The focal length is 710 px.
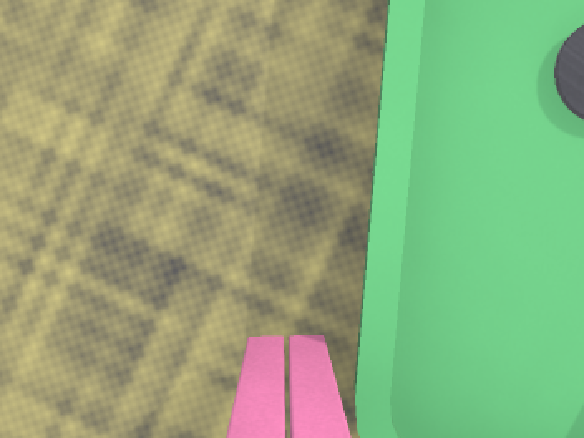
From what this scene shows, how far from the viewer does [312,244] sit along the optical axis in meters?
0.139

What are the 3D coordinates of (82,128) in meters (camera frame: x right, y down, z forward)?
(-0.042, -0.018, 0.143)

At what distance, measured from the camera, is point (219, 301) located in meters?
0.141

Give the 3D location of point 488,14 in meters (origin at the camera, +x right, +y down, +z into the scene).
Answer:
(0.037, -0.039, 0.134)

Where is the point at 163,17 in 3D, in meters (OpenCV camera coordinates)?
(-0.026, -0.040, 0.143)

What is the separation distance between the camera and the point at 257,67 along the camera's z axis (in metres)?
0.141

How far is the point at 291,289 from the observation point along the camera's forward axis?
140 mm

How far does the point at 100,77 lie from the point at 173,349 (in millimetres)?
56

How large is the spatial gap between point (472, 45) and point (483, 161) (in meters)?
0.022

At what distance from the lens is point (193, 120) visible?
14.2 centimetres

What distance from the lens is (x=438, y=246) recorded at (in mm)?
135

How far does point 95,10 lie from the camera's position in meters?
0.144

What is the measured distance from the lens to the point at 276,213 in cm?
14.0

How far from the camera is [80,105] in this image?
14.4cm
